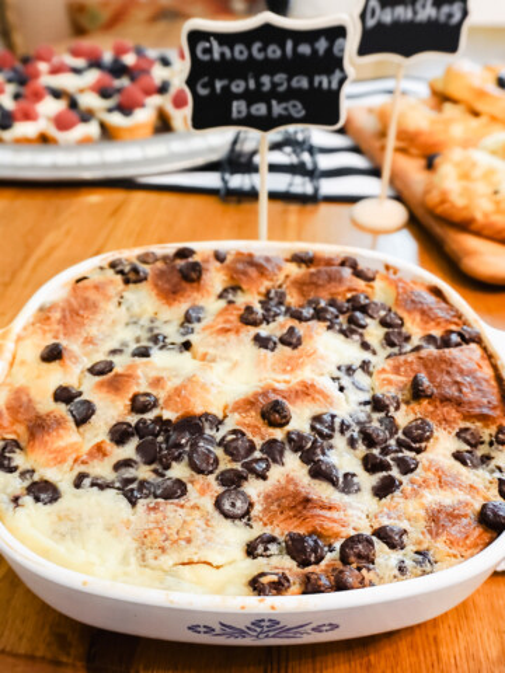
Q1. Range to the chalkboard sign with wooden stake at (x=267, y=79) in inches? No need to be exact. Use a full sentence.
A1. The distance from the camera to the chalkboard sign with wooden stake at (x=267, y=79) is 20 inches.

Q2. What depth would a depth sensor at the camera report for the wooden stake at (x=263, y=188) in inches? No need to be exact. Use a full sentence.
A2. The depth of the wooden stake at (x=263, y=188) is 21 inches.

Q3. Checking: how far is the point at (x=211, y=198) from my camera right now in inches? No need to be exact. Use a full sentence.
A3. The camera depth at the point at (x=211, y=198) is 26 inches.

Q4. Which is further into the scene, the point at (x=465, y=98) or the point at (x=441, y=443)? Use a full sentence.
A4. Depth comparison of the point at (x=465, y=98) and the point at (x=441, y=443): the farther is the point at (x=465, y=98).

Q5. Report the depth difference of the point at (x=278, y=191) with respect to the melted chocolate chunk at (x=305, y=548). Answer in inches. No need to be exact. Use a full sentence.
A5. Along the optical axis, the point at (x=278, y=191) is offset behind the melted chocolate chunk at (x=305, y=548) by 11 inches.

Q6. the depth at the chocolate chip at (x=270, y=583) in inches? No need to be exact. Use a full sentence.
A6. The range from the camera to the chocolate chip at (x=270, y=583) is 15 inches.

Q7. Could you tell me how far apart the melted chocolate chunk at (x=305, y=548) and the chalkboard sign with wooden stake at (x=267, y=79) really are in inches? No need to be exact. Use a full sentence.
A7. The segment joining the melted chocolate chunk at (x=305, y=548) and the chalkboard sign with wooden stake at (x=267, y=79) has a length of 10 inches.

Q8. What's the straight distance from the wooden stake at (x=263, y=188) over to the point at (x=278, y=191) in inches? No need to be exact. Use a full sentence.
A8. A straight line from the wooden stake at (x=263, y=188) to the point at (x=278, y=191) would be 5 inches long.

